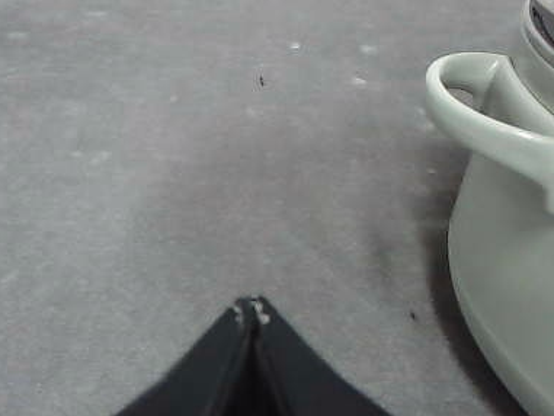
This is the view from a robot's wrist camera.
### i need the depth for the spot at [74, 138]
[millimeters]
Close to 415 mm.

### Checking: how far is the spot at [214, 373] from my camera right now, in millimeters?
Roughly 98 mm.

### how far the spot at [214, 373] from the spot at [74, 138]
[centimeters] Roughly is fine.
It comes to 35 cm.

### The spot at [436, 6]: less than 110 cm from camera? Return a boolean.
True

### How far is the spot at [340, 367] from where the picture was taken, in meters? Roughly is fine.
It's 0.28 m away.

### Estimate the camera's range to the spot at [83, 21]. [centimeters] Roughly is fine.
The camera is 59 cm from the spot at [83, 21].

